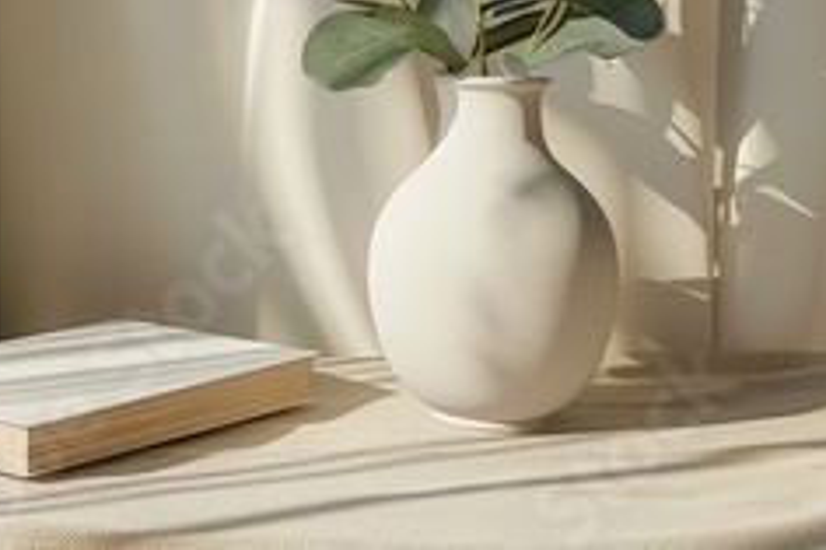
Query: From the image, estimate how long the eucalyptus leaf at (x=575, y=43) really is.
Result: 0.06 meters
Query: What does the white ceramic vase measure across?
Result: 0.10 meters
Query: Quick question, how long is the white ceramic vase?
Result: 0.14 meters
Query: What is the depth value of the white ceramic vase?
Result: 1.20 meters
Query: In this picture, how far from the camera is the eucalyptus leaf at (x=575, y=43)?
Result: 1.25 meters
